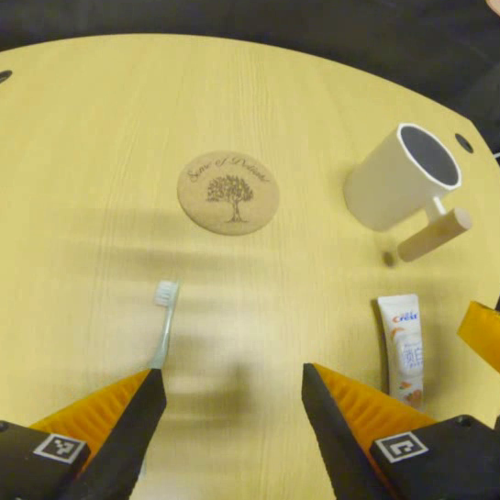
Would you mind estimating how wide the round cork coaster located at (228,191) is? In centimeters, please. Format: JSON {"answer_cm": 9.5}
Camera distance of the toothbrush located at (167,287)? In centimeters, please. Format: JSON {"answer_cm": 22.5}
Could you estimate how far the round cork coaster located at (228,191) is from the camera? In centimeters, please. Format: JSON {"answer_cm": 26.6}
